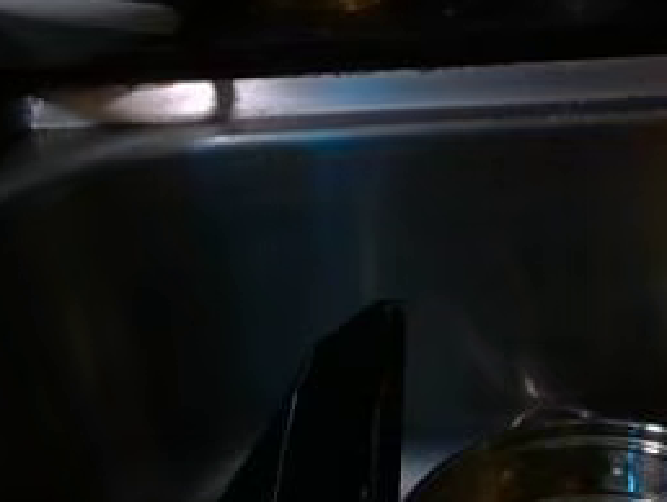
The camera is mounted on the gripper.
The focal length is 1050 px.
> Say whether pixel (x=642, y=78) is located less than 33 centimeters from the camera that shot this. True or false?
false
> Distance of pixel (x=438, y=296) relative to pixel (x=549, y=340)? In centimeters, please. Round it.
6 centimeters
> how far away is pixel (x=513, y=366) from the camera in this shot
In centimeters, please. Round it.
48 centimeters
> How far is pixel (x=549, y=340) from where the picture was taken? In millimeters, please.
474 millimeters
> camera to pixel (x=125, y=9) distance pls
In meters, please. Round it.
0.43 meters
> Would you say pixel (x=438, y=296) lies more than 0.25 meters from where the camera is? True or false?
true
